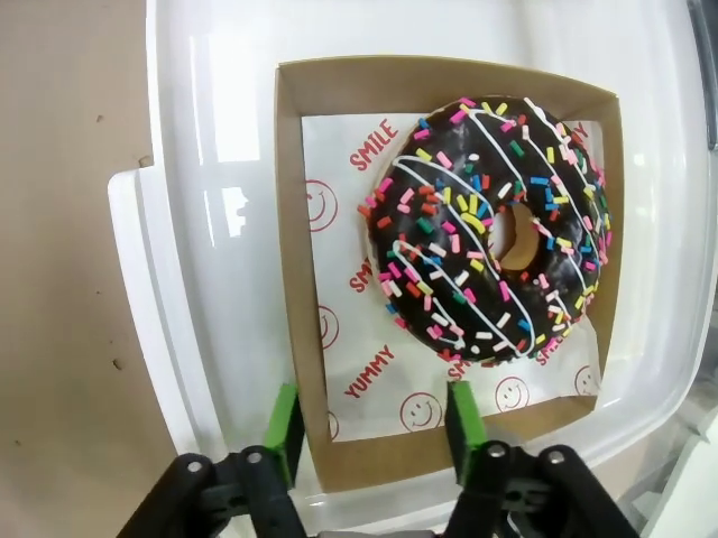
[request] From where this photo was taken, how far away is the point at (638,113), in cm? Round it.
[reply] 17 centimetres.
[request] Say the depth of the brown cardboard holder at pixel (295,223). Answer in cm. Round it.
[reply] 12 centimetres.
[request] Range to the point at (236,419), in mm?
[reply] 145 millimetres.
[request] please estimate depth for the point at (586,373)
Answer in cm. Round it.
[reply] 16 centimetres.
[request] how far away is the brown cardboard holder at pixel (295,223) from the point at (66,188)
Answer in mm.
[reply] 92 millimetres.
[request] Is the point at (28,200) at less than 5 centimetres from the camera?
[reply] No.
